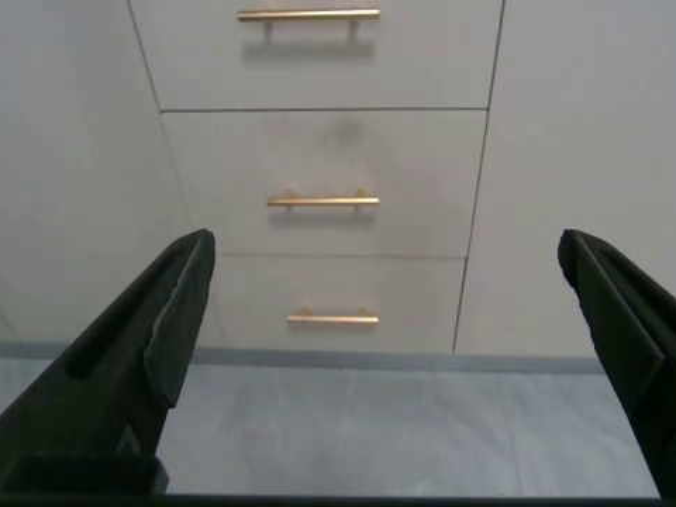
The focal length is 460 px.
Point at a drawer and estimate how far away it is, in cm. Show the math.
Pixel: (406, 61)
Edge pixels: (145, 54), (493, 54)
Size in pixels = 493 − 145 = 348 px
True size ≈ 42.5 cm
Distance = focal length × true size ÷ size in pixels = 460 × 42.5 ÷ 348 = 56.2 cm
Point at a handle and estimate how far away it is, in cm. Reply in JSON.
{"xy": [303, 317], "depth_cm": 85.2}
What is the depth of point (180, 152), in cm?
64.4
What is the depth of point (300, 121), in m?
0.613
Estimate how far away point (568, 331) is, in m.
0.857
